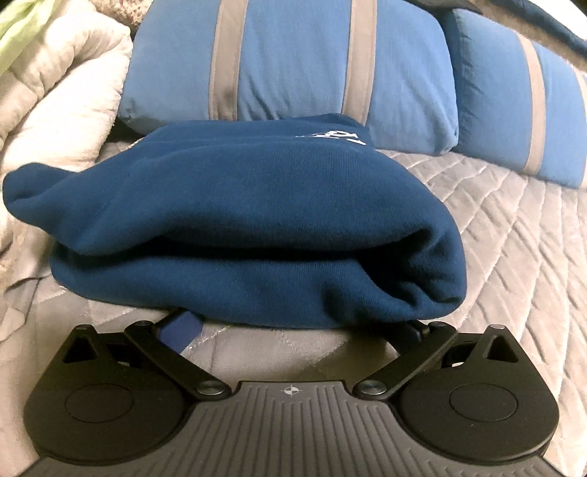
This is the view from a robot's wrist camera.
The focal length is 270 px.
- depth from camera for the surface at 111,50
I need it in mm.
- 265 millimetres
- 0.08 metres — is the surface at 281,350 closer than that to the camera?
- No
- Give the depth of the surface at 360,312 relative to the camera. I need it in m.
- 0.114 metres
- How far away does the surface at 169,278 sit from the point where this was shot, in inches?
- 4.5 inches
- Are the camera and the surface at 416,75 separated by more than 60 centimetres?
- No
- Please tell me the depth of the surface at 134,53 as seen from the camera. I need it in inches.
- 11.9 inches
